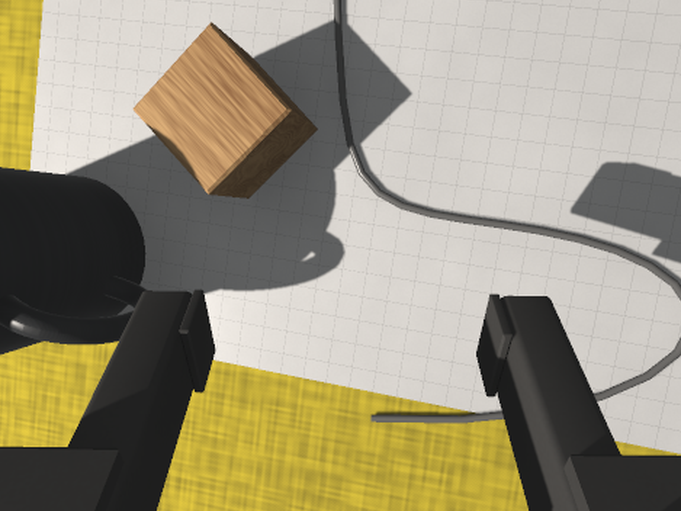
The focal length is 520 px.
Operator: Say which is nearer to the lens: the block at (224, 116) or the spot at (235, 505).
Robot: The block at (224, 116)
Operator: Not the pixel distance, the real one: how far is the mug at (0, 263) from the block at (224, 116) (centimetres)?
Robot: 10 cm
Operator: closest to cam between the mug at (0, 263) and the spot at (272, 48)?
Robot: The mug at (0, 263)
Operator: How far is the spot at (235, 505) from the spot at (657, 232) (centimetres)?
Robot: 24 cm
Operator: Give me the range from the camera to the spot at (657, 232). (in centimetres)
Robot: 23 cm
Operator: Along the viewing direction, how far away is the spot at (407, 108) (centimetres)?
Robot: 24 cm
